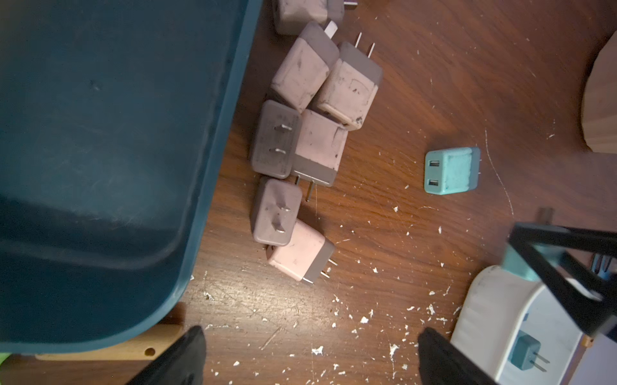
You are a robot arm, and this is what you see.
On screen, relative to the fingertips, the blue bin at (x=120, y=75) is higher.
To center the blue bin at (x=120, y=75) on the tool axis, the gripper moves 12 centimetres to the left and 9 centimetres up.
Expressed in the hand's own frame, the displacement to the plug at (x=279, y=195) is 2 centimetres to the left, 3 centimetres up and 7 centimetres forward.
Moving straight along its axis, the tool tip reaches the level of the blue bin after 10 centimetres.
